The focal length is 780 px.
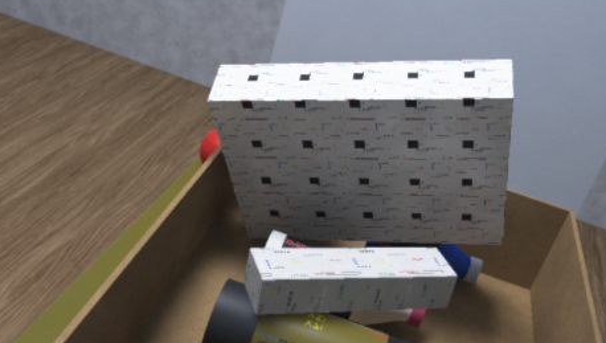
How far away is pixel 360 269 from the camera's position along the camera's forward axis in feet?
2.21

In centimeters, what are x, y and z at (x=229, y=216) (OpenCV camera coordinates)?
(-8.7, 5.4, 92.9)

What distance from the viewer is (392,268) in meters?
0.69

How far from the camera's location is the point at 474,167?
765 millimetres

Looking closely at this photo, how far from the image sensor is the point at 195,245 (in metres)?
0.84

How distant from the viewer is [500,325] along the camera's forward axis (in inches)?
34.57

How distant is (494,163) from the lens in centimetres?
75.7

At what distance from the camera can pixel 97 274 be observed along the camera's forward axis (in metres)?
0.77

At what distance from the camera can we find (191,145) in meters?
2.84

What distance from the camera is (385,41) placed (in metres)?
1.27

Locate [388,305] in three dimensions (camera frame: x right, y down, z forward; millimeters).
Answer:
(76, 119, 689)

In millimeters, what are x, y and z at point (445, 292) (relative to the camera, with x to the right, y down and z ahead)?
(129, 109, 701)

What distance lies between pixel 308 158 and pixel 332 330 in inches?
7.80
